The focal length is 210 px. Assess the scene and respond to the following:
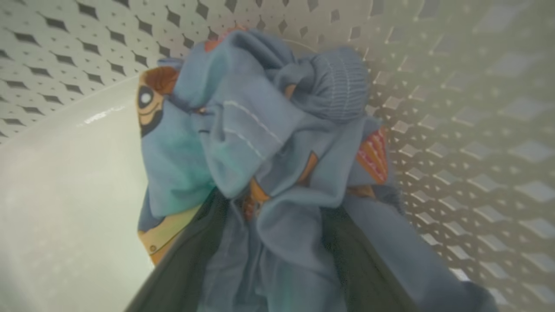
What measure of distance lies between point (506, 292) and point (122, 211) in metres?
0.245

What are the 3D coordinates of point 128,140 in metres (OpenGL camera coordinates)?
(-0.084, 0.006, -0.119)

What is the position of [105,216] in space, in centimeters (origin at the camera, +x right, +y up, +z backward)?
(-10.2, -3.9, -12.2)

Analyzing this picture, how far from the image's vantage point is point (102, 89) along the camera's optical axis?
0.098 meters

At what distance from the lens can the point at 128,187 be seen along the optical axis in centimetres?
12.2

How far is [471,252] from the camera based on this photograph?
0.434 ft

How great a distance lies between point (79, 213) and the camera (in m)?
0.121

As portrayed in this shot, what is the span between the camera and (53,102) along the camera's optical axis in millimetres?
88

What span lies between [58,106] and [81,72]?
0.024 m

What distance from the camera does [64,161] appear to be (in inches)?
4.51

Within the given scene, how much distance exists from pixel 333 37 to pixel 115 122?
13.2 cm

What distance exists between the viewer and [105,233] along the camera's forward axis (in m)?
0.123

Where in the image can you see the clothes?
(259, 130)

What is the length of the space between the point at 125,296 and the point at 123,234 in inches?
1.57

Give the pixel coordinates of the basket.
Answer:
[455,130]

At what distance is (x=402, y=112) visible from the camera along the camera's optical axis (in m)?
0.137
